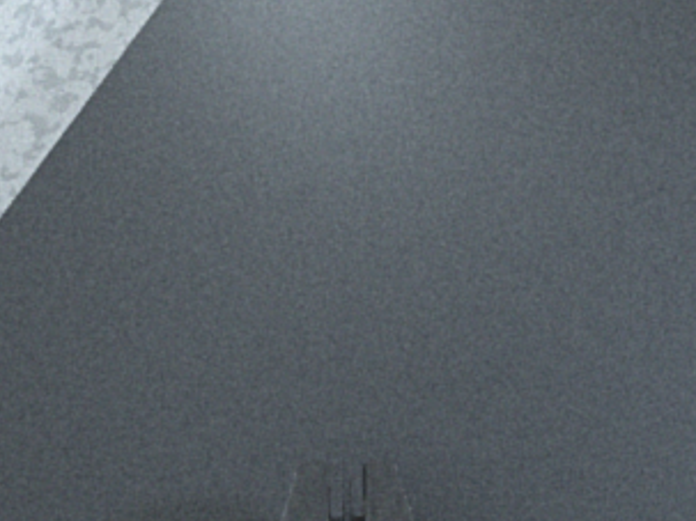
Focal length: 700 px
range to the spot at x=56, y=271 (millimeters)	134
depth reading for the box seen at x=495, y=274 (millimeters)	123
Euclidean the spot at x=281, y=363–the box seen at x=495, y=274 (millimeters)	40
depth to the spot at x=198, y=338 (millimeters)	125
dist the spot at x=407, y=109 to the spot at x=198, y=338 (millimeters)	59
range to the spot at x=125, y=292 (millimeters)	130
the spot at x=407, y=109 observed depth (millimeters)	136
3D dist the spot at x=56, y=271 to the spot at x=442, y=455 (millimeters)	80
